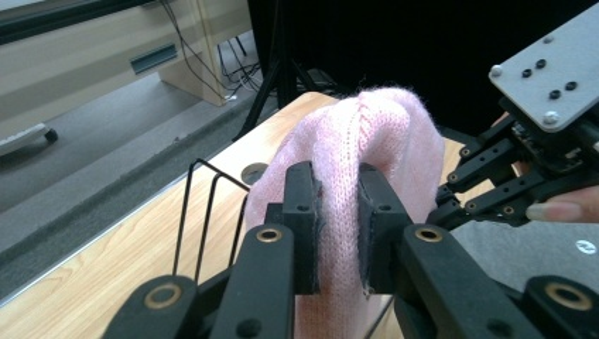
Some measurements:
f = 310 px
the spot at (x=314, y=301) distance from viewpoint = 0.09 meters.
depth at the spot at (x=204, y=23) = 1.42 meters.
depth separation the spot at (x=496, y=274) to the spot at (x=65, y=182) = 0.97 meters.
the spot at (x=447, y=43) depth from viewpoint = 1.17 meters.
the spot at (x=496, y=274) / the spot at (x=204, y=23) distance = 1.50 meters.
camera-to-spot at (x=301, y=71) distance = 1.49 meters.
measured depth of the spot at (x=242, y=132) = 1.47 meters.
